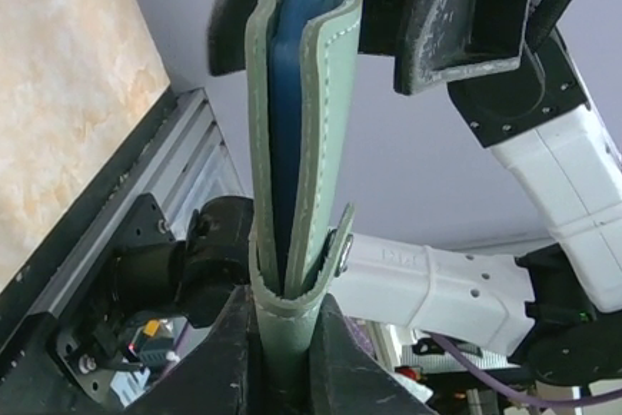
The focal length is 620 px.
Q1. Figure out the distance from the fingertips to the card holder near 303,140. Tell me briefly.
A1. approx 6.1 cm

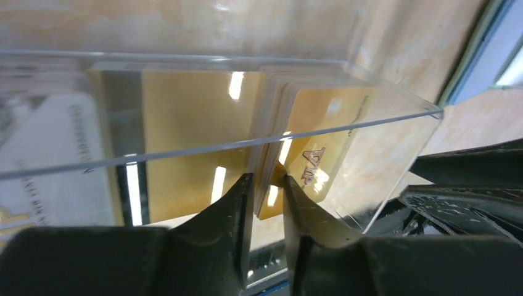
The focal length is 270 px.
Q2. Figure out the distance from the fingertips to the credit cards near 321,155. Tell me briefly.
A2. approx 3.4 cm

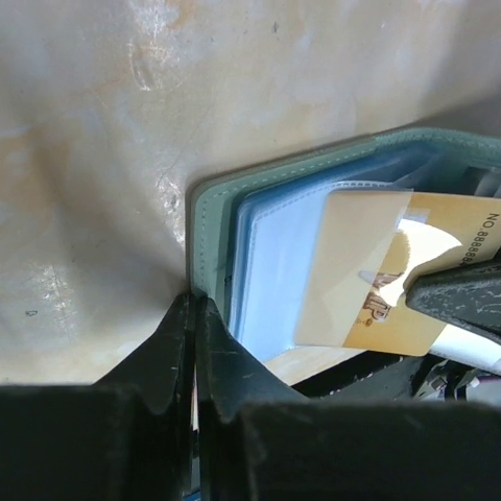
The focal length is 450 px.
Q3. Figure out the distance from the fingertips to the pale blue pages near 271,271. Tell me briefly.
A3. approx 2.8 cm

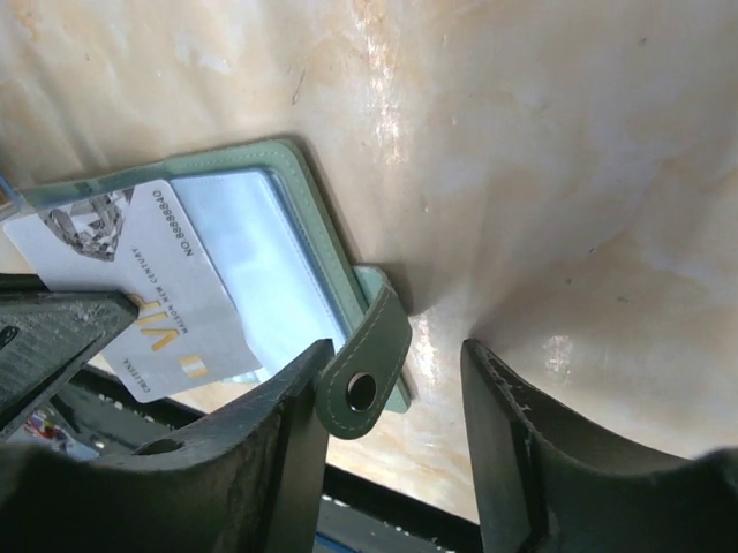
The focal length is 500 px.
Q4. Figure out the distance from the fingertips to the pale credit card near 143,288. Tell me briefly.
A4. approx 9.7 cm

